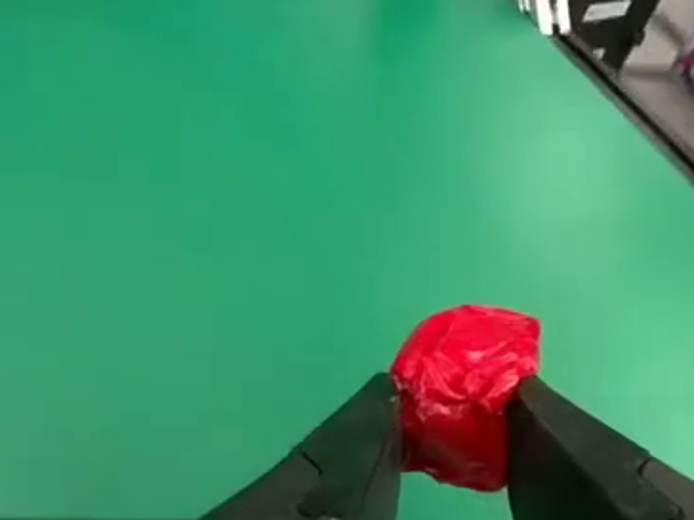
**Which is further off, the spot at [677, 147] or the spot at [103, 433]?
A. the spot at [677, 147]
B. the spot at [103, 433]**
A

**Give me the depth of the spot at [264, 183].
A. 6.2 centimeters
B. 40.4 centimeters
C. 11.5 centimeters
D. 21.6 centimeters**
D

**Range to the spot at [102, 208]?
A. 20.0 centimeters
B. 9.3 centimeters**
A

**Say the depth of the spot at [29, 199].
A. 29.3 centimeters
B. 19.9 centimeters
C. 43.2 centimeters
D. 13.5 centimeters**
B

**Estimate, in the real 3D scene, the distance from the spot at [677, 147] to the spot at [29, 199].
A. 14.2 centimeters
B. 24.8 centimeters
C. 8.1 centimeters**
B

